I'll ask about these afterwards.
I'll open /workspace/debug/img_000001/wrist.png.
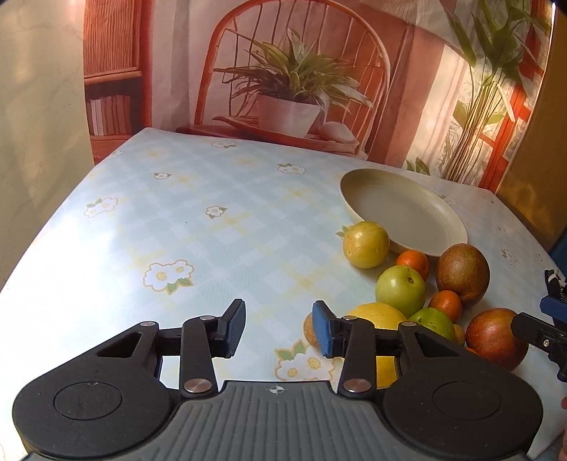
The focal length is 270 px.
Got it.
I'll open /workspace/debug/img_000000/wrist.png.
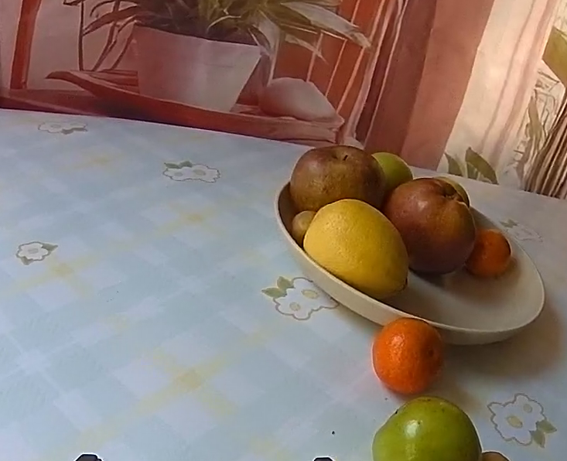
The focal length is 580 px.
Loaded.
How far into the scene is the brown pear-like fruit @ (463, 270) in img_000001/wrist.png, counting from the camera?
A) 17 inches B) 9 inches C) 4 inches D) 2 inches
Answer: B
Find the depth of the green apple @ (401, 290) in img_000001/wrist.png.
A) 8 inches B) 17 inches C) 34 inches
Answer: A
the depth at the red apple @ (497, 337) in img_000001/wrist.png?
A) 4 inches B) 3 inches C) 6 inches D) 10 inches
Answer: C
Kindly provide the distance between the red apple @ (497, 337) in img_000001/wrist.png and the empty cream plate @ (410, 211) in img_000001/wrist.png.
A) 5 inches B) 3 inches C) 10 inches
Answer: C
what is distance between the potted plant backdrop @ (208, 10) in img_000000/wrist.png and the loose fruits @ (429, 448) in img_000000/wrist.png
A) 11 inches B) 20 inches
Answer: B
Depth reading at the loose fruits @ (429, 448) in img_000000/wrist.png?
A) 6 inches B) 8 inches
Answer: B
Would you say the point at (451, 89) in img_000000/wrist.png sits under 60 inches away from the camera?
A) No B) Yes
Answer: B
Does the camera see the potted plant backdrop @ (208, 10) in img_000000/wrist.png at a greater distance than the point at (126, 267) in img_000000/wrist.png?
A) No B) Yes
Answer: B
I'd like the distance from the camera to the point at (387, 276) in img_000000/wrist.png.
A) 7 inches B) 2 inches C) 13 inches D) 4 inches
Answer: C
